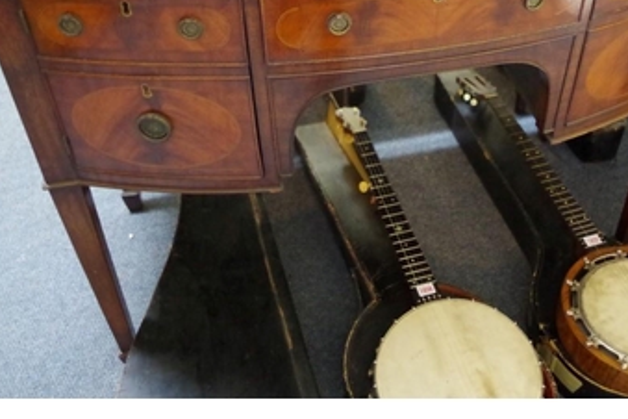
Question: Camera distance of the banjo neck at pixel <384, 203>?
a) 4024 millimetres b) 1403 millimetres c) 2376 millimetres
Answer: c)

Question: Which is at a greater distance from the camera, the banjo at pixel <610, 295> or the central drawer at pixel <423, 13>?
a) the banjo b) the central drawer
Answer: a)

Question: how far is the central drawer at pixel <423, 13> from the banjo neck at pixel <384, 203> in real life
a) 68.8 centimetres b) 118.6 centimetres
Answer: a)

